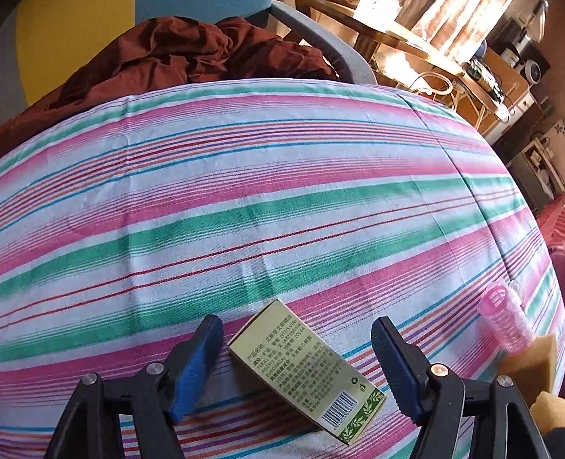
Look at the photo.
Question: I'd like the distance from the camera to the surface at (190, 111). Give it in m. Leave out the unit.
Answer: 0.183

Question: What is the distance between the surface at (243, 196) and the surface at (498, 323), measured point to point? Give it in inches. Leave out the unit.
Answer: 8.6

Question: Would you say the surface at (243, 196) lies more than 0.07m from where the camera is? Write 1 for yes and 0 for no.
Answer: 1

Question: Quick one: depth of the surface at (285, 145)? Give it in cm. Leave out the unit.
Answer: 18.4

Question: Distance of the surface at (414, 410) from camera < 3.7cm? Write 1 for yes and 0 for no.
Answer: 0

